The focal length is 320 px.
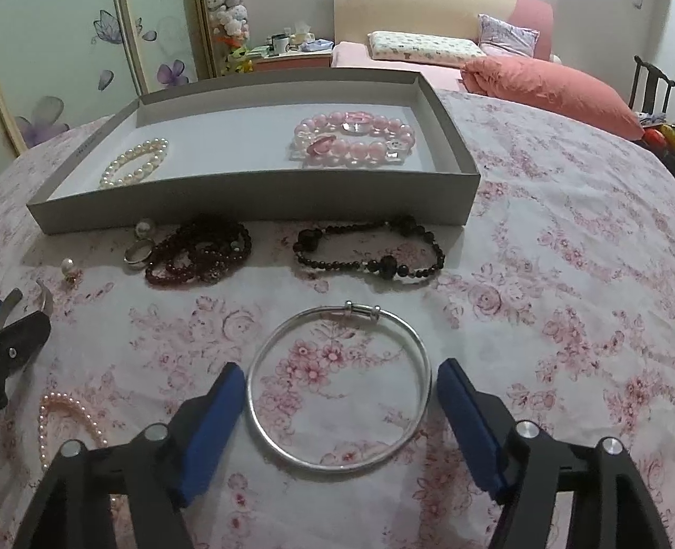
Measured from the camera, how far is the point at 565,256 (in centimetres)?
16.0

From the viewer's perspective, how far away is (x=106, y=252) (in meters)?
0.172

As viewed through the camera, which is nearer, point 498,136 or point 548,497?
point 548,497

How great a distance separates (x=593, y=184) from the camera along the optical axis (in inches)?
8.51

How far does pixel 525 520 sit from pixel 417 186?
0.146 meters

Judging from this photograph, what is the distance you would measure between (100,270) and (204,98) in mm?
234

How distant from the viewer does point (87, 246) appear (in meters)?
0.177

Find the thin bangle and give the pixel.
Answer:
(341, 388)

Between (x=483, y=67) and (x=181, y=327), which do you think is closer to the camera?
(x=181, y=327)

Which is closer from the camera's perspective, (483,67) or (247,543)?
(247,543)

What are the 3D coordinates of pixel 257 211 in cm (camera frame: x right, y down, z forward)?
(-4.4, -3.5, 17.2)

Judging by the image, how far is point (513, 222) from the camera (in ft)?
0.584

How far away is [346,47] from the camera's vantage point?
158.5 centimetres

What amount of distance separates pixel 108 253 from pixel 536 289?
0.253 metres

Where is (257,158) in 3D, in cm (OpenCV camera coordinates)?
(-5.9, -8.6, 22.5)

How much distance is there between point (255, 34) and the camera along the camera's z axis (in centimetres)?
166.6

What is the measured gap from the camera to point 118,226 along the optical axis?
18.4 cm

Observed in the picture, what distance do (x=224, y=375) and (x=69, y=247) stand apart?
18.5 cm
